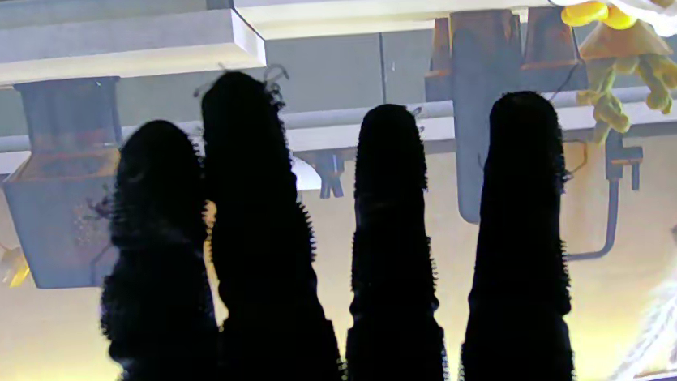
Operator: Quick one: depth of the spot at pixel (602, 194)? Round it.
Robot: 55cm
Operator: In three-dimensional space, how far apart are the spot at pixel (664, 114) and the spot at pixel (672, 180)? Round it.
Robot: 8cm
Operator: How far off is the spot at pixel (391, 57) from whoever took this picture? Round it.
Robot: 53cm
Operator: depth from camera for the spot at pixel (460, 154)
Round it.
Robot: 55cm
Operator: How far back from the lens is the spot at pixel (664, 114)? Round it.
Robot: 53cm
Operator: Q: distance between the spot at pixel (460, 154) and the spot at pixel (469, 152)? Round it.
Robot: 1cm
